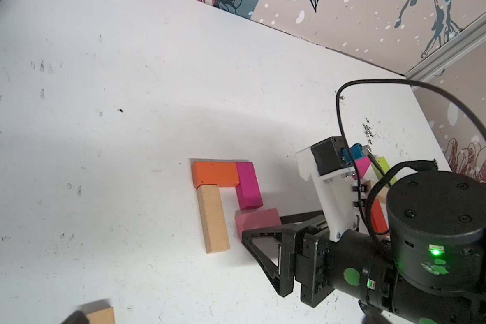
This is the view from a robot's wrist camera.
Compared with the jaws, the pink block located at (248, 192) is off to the right.
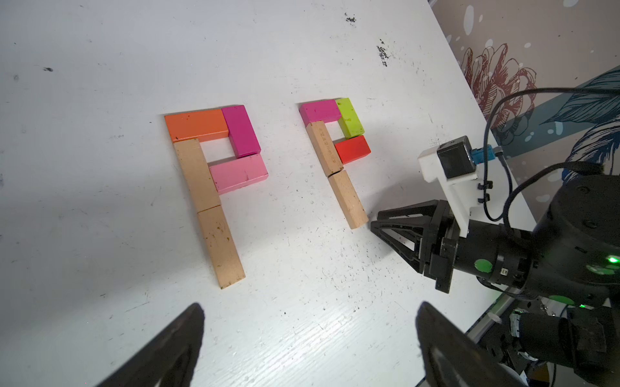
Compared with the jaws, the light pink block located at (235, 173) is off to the left.
